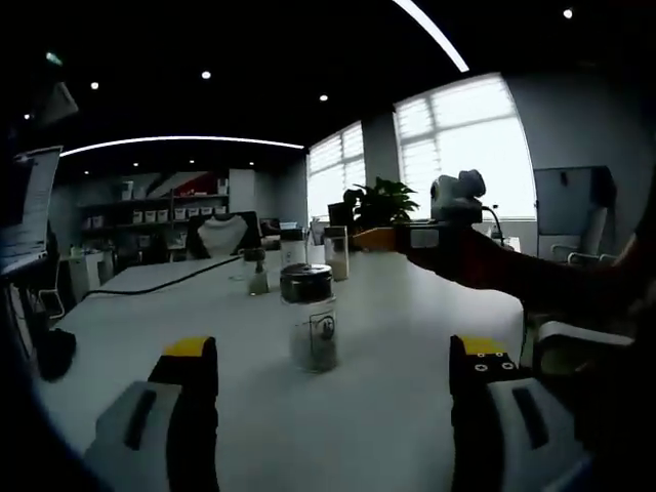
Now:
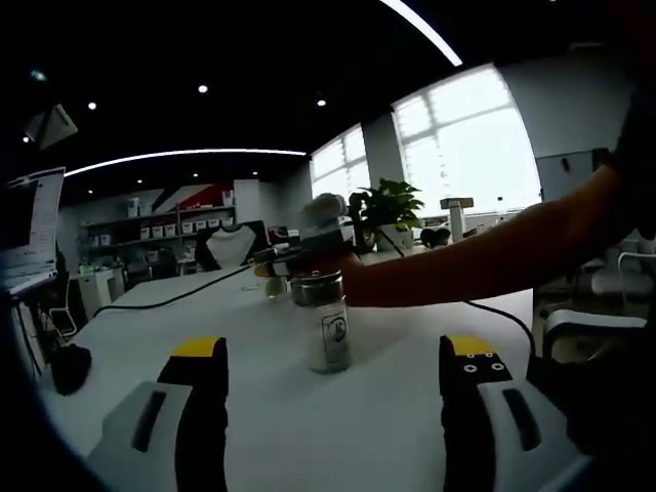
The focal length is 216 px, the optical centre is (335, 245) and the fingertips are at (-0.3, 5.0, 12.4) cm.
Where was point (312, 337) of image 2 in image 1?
[298, 335]
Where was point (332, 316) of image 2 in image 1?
[320, 314]
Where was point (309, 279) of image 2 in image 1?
[298, 275]
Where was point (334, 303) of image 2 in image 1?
[323, 302]
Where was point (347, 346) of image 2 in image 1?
[335, 346]
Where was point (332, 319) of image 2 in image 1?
[320, 317]
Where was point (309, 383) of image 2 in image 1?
[297, 381]
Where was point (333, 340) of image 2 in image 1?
[320, 339]
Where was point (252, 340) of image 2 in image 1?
[239, 333]
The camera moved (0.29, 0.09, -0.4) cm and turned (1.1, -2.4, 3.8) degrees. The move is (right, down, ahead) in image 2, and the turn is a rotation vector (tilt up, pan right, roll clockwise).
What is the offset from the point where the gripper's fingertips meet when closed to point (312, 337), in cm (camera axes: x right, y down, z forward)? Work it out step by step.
In image 1: (298, 335)
Lens distortion: small
Without the rotation = (298, 335) rotated by (-1.1, 2.4, -3.8) degrees = (313, 341)
Parallax in y = 341 - 337 = 4 px, too small to triangulate
Estimated depth ≈ 16.2 cm
Right of the camera ≈ -1.9 cm
Down from the camera ≈ 7.5 cm
From the fingertips = (right, down, depth) - fingertips = (-1.9, 7.5, 16.2) - (-0.3, 5.0, 12.4) = (-1.6, 2.5, 3.8) cm
Between the fingers? no
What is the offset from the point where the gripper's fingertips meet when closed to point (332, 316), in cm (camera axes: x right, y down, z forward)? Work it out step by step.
In image 1: (320, 314)
Lens distortion: small
Without the rotation = (320, 314) rotated by (-1.1, 2.4, -3.8) degrees = (334, 319)
Parallax in y = 319 - 316 = 3 px, too small to triangulate
Estimated depth ≈ 16.2 cm
Right of the camera ≈ -0.2 cm
Down from the camera ≈ 5.5 cm
From the fingertips = (right, down, depth) - fingertips = (-0.2, 5.5, 16.2) - (-0.3, 5.0, 12.4) = (0.1, 0.5, 3.8) cm
Between the fingers? no
